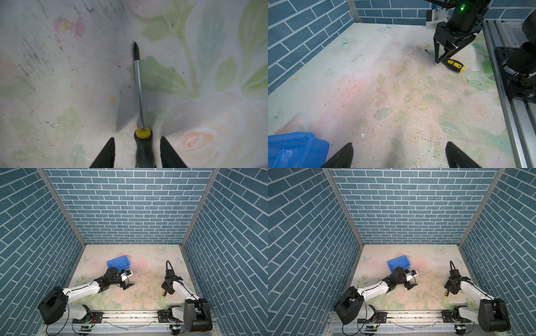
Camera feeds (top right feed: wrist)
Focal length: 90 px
The distance separating the screwdriver at (455, 65) from the fingertips is 28.9 centimeters.
Aiming the end effector at the bin at (289, 147) requires, in the camera image, a move down.
The forward offset of the bin at (289, 147) from the gripper's fingertips along the gripper's axis is 7.8 centimeters.
Relative to my fingers, the bin at (289, 147) is on my left.
